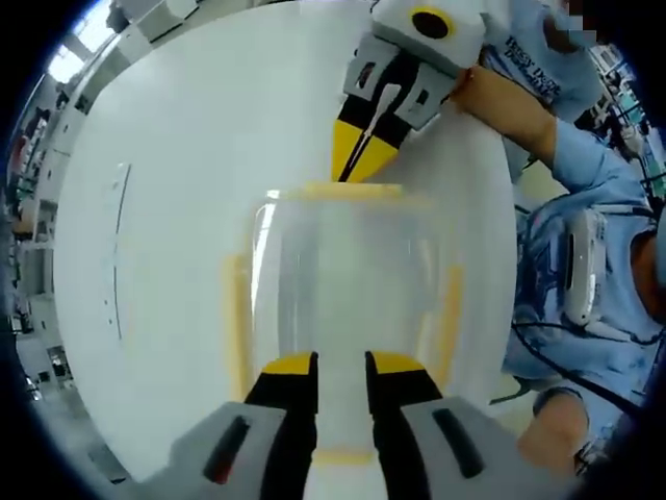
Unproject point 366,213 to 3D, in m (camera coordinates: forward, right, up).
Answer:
(0.207, 0.027, 0.035)

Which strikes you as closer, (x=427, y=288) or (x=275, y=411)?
(x=275, y=411)

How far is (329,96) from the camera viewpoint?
21.7 centimetres

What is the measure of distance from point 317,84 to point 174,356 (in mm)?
393

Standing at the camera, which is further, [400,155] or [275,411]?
[400,155]

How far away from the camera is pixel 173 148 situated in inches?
8.52

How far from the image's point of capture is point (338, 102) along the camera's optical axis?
8.50 inches

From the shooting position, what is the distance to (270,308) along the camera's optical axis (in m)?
0.202

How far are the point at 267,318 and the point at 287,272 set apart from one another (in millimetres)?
51

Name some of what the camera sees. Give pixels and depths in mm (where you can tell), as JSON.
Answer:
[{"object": "storage box", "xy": [342, 281], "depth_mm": 204}, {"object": "clear lid", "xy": [342, 251]}]

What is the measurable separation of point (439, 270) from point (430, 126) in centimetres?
16.6

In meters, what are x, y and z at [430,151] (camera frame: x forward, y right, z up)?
(0.211, 0.102, 0.109)

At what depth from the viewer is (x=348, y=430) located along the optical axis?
192 millimetres

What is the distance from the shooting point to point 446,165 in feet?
0.690

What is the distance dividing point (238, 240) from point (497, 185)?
0.305 meters

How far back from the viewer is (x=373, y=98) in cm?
12.7

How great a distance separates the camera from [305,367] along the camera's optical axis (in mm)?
90
